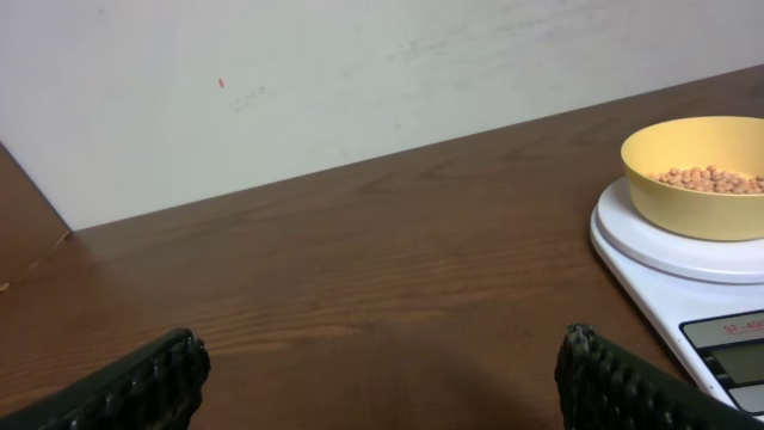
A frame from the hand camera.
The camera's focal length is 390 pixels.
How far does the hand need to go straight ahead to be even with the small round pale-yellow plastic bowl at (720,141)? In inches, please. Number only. 9.0
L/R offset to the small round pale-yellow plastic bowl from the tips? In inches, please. right by 10.5
